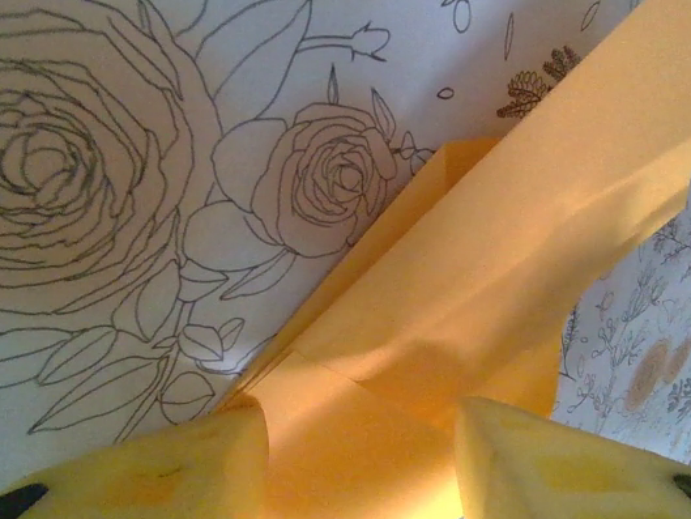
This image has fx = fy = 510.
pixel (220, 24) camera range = 6.4 cm
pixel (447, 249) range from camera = 10.1 cm
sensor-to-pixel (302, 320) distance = 9.2 cm
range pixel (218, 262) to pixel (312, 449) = 4.8 cm
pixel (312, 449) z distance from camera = 10.4 cm
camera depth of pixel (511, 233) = 10.9 cm
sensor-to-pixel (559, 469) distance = 7.2 cm
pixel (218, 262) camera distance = 7.7 cm
